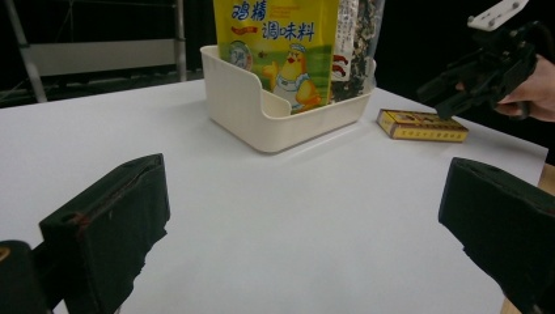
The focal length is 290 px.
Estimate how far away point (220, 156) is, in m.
0.318
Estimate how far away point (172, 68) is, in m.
2.235
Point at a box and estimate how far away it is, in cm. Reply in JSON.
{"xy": [422, 124], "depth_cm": 41.7}
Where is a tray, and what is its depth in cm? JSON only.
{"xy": [262, 111], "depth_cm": 29.5}
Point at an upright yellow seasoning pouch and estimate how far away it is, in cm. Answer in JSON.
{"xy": [278, 45], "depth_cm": 32.4}
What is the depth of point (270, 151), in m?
0.326
